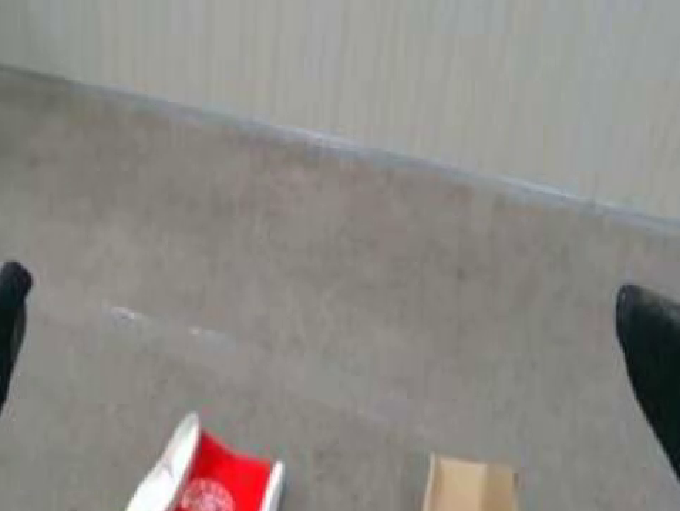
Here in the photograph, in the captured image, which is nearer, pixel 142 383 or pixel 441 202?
pixel 142 383

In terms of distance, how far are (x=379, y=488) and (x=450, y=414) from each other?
0.378 ft

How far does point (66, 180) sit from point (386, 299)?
1.378 ft

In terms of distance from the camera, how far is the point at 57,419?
1.876 ft

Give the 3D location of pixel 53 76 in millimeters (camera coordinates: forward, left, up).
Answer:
(1059, 445, 208)

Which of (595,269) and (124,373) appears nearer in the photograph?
(124,373)

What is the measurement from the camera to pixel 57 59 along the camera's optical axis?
1.05 meters

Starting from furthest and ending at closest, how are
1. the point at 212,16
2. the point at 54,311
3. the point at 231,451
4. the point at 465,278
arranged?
1. the point at 212,16
2. the point at 465,278
3. the point at 54,311
4. the point at 231,451

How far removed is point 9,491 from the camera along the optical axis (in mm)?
509

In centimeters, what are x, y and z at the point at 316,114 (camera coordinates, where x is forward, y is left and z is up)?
(103.4, 3.7, 15.2)

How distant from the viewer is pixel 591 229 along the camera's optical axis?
0.98 m

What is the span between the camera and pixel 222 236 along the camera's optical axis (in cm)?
82.6

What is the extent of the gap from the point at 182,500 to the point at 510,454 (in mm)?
299

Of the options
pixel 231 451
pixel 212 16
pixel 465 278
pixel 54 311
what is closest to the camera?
pixel 231 451

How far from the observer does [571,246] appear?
93.9cm

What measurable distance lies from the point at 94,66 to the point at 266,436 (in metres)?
0.64

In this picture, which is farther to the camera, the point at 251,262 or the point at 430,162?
the point at 430,162

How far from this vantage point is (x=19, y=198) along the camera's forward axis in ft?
2.69

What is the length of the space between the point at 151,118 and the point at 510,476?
70.8 cm

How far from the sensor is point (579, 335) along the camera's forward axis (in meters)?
0.80

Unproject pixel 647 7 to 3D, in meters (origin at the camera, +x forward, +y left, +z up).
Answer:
(0.937, -0.385, 0.232)

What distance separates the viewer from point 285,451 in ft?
1.94

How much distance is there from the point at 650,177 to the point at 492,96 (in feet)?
0.76
